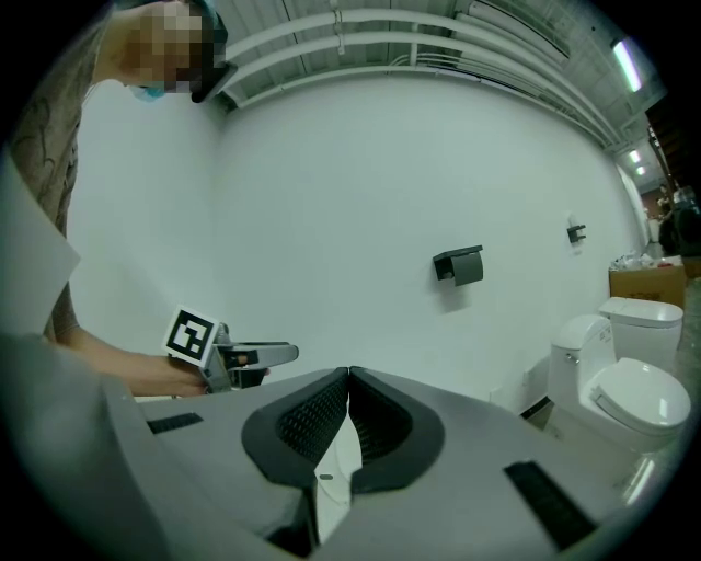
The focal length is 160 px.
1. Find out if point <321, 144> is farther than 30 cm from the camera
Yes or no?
yes
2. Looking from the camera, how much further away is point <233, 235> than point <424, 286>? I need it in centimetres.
9
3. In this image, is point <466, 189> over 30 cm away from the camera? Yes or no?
yes
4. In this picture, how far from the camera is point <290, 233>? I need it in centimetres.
68
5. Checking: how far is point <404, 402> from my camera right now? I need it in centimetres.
6
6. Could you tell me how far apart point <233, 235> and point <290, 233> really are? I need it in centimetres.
32
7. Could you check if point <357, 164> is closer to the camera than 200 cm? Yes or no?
yes
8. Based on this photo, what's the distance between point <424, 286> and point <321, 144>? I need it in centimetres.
82
